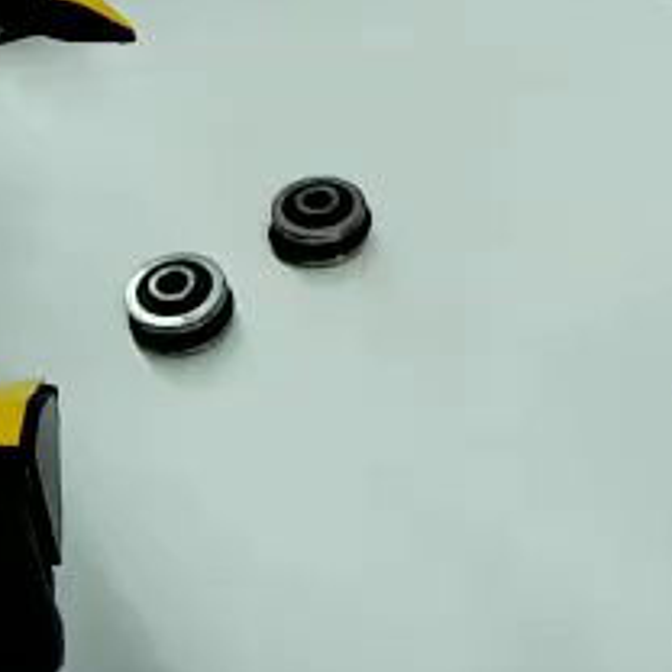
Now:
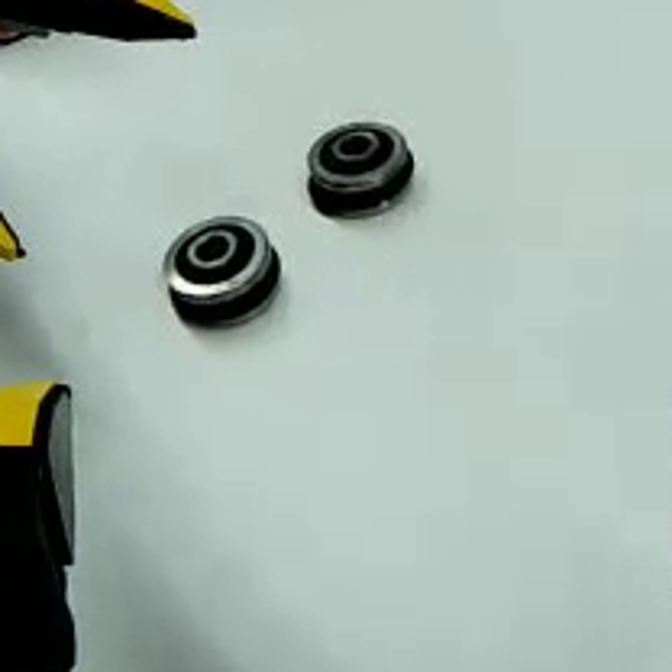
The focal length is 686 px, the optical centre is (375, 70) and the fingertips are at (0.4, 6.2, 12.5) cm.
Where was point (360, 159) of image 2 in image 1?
[321, 214]
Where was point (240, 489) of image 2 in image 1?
[182, 511]
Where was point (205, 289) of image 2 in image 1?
[161, 320]
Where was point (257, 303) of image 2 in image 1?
[210, 338]
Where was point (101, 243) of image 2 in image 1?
[59, 259]
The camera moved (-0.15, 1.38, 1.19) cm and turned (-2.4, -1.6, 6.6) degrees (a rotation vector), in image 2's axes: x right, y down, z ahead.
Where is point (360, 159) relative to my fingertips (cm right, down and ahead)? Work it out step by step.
Match in image 1: (321, 214)
Lens distortion: small
Corrected for the turn = (321, 214) rotated by (2.4, 1.6, -6.6) degrees = (356, 188)
Parallax in y = 188 - 159 = 29 px
Pixels from centre = 188 - 70 = 118 px
Depth = (focal length * move down - pixels from centre * move ahead) / parallax = (686 * 1.38 - 118 * 1.19) / 29 = (946.68 - 140.42) / 29 = 806.26 / 29 = 27.8 cm
Right of the camera = (x - centre x) * depth / focal length = (360 - 375) * 27.8 / 686 = -0.6 cm
Down from the camera = (y - centre y) * depth / focal length = (159 - 70) * 27.8 / 686 = 3.6 cm
From the fingertips = (right, down, depth) - fingertips = (-0.6, 3.6, 27.8) - (0.4, 6.2, 12.5) = (-1.0, -2.6, 15.3) cm
Would closing now pinch that exact spot? no
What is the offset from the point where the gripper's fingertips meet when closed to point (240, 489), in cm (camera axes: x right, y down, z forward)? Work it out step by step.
Match in image 1: (182, 511)
Lens distortion: too large to triangulate
Estimated depth ~ 17.5 cm
Right of the camera ~ -4.0 cm
Down from the camera ~ 12.5 cm
From the fingertips = (right, down, depth) - fingertips = (-4.0, 12.5, 17.5) - (0.4, 6.2, 12.5) = (-4.4, 6.3, 5.0) cm
Would closing now pinch that exact spot? no
